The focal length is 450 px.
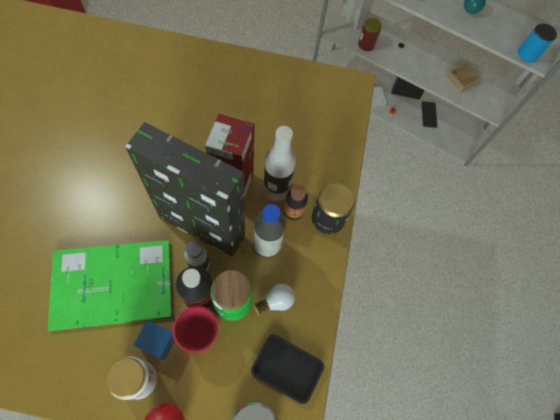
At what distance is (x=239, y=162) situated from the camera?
32.73 inches

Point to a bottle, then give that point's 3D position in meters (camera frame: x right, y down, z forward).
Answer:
(295,202), at (0.032, -0.015, 0.916)

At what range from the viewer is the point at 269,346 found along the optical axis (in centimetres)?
88.1

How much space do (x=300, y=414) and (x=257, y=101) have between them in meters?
0.697

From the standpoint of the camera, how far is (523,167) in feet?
7.070

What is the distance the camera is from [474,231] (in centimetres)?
201.1

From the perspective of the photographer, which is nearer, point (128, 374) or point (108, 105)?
point (128, 374)

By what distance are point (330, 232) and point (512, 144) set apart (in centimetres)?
164.5

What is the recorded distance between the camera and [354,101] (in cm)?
112.1

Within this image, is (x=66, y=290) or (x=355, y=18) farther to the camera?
(x=355, y=18)

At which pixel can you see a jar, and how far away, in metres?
(232, 295), 0.798 metres

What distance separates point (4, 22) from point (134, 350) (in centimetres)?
89.5

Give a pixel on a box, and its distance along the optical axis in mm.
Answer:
(233, 144), 817 mm

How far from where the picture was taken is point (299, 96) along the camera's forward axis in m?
1.116

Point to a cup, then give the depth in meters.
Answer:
(195, 329), 0.884 meters

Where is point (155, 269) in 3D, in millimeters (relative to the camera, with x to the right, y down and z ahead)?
(-251, 120, 914)

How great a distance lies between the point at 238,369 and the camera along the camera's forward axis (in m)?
0.864

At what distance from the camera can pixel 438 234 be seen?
6.539 feet

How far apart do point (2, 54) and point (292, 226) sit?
825mm

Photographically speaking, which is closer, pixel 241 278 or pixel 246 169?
pixel 241 278

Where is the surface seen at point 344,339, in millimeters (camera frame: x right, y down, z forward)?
(255, 512, 1794)
